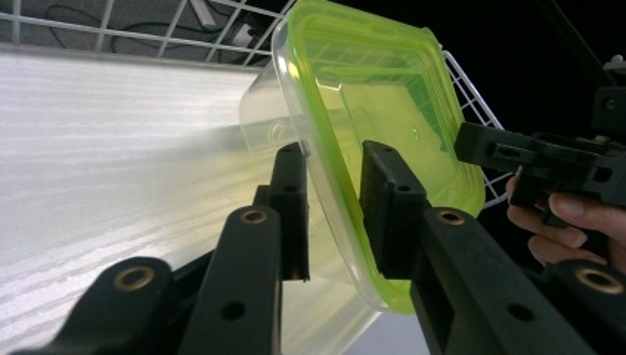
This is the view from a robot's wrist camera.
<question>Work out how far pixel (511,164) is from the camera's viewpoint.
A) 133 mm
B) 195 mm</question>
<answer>B</answer>
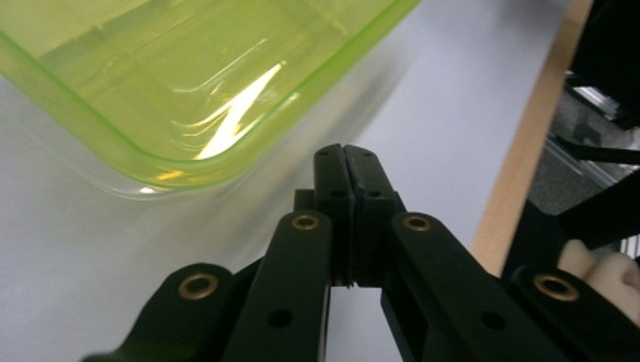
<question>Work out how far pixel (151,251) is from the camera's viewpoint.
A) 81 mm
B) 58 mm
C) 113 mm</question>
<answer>C</answer>
